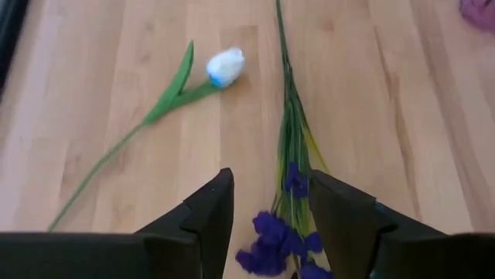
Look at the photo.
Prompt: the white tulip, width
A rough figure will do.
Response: 4 cm

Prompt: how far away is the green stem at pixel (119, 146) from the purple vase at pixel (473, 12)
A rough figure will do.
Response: 43 cm

